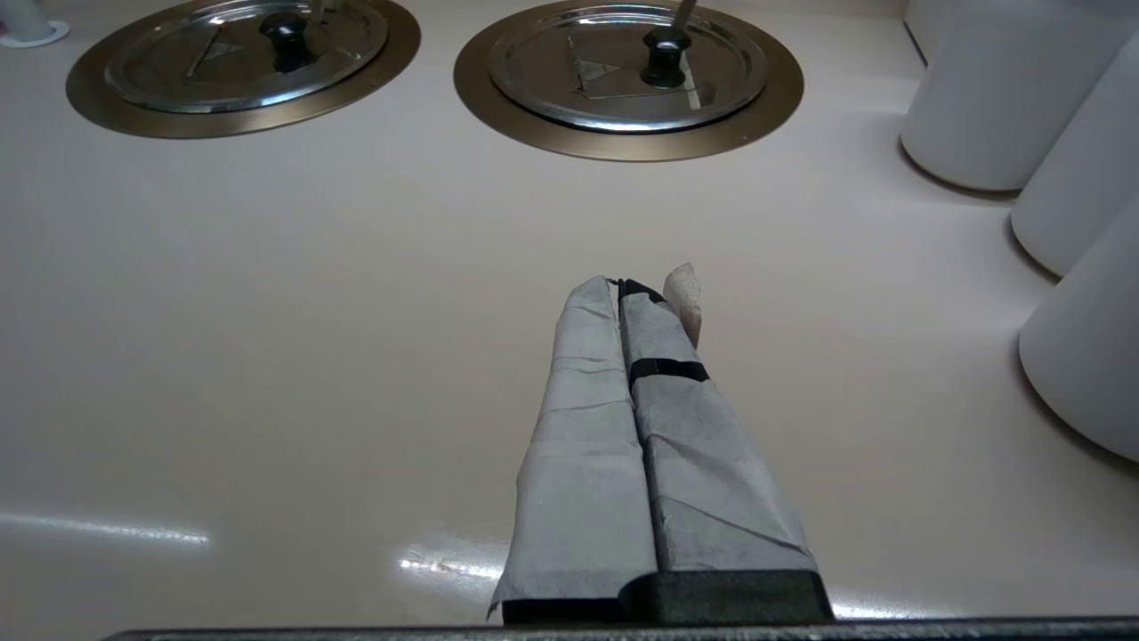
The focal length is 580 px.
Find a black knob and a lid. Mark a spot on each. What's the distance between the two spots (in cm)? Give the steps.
Black knob: at (282, 25), depth ≈ 50.7 cm
Lid: at (243, 54), depth ≈ 51.2 cm
Difference across the image ≈ 4.5 cm
Depth difference = 51.2 - 50.7 = 0.5 cm
Total distance = √(difference across the image² + depth difference²) = √(4.5² + 0.5²) = 4.5 cm
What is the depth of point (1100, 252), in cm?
25.0
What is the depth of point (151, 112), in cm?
44.6
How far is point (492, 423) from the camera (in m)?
0.270
